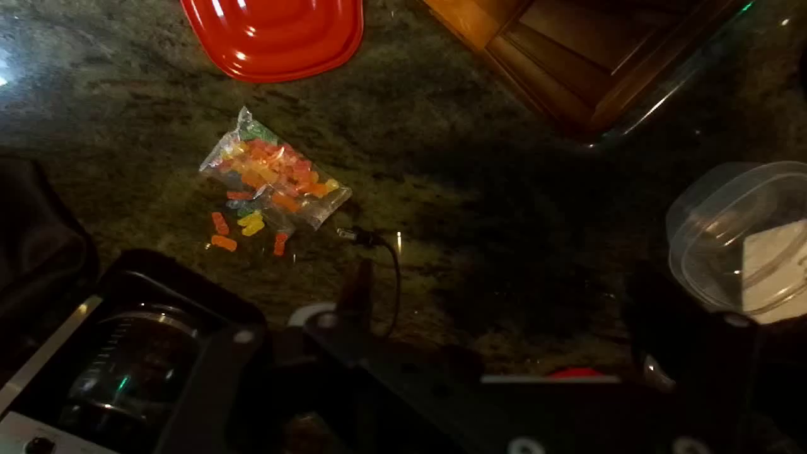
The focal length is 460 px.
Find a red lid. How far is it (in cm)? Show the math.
Position in the image: (273, 40)
Edges: (200, 41), (360, 41)
Span in the image = 360 − 200 = 160 px
Actual span ≈ 14.4 cm
Distance = focal length × actual span ÷ span in the image = 460 × 14.4 ÷ 160 = 41.4 cm
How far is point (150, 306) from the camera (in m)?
0.522
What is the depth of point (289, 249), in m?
0.556
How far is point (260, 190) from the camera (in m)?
0.511
